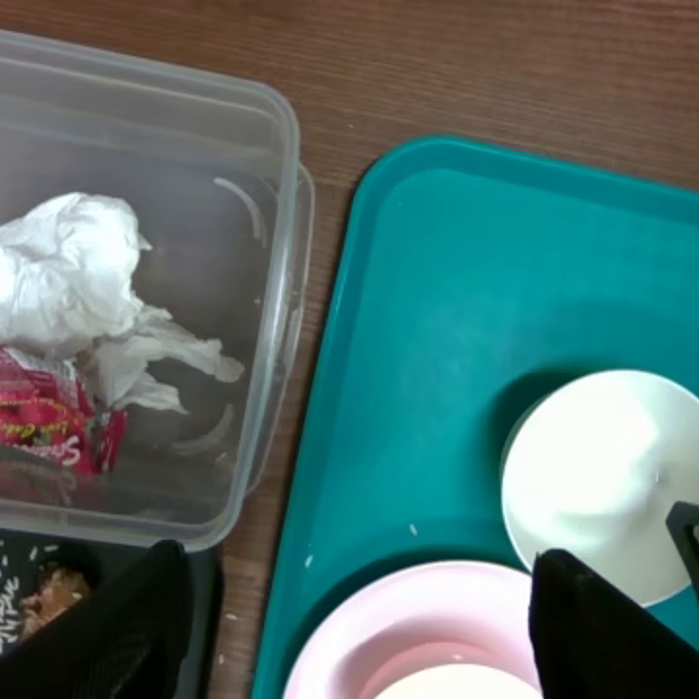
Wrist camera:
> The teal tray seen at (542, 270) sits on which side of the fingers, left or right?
Right
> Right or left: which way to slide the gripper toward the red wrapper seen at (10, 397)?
Left
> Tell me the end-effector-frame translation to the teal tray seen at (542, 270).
Right: 10.0 centimeters, then down: 4.3 centimeters, then forward: 26.7 centimeters
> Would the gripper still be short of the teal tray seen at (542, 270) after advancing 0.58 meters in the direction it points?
No
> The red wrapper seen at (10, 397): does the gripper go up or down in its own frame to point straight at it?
Down
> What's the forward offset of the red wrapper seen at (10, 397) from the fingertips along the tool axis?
Around 18.1 centimeters
